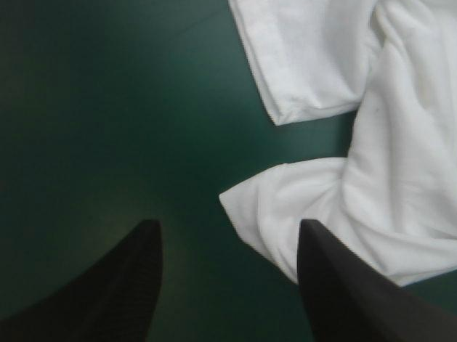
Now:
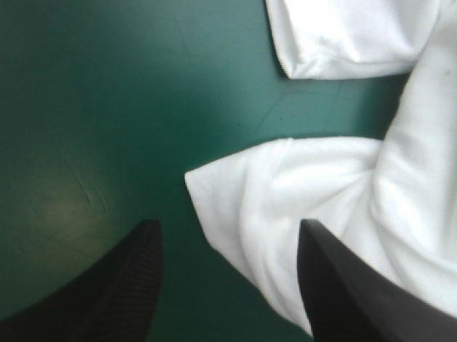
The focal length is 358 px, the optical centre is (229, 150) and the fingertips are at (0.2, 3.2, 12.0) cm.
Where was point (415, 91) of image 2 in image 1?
[360, 123]
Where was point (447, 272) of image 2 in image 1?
[395, 243]
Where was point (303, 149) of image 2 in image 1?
[293, 170]
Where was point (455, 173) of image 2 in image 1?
[390, 174]
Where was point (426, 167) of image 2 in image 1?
[372, 173]
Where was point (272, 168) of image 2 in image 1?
[274, 185]
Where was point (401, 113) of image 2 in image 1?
[354, 139]
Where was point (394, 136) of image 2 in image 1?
[351, 154]
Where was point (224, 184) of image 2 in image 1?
[245, 199]
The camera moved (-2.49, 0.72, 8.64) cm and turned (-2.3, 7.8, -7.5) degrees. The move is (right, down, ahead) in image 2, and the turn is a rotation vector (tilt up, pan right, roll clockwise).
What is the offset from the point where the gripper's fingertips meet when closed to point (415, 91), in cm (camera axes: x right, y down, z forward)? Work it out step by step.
In image 1: (360, 123)
Lens distortion: small
Corrected for the turn = (360, 123) rotated by (2.3, -7.8, 7.5) degrees = (311, 123)
Shift in x = 311 - 415 = -104 px
Pixels from centre = 311 - 229 = 82 px
Depth = (focal length * move right - pixels from centre * move ahead) / shift = (358 * (-2.49) - 82 * 8.64) / (-104) = (-891.42 - 708.48) / (-104) = -1599.9 / (-104) = 15.4 cm
Right of the camera = (x - centre x) * depth / focal length = (415 - 229) * 15.4 / 358 = 8.0 cm
Down from the camera = (y - centre y) * depth / focal length = (91 - 150) * 15.4 / 358 = -2.5 cm
From the fingertips = (right, down, depth) - fingertips = (8.0, -2.5, 15.4) - (0.2, 3.2, 12.0) = (7.8, -5.7, 3.4) cm
Would the fingertips close on that exact spot? no
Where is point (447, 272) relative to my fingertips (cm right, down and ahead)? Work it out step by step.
In image 1: (395, 243)
Lens distortion: small
Corrected for the turn = (395, 243) rotated by (2.3, -7.8, 7.5) degrees = (326, 240)
Shift in x = 326 - 447 = -121 px
Pixels from centre = 326 - 229 = 97 px
Depth = (focal length * move right - pixels from centre * move ahead) / shift = (358 * (-2.49) - 97 * 8.64) / (-121) = (-891.42 - 838.08) / (-121) = -1729.5 / (-121) = 14.3 cm
Right of the camera = (x - centre x) * depth / focal length = (447 - 229) * 14.3 / 358 = 8.7 cm
Down from the camera = (y - centre y) * depth / focal length = (272 - 150) * 14.3 / 358 = 4.9 cm
From the fingertips = (right, down, depth) - fingertips = (8.7, 4.9, 14.3) - (0.2, 3.2, 12.0) = (8.5, 1.7, 2.3) cm
Would the fingertips close on that exact spot? no
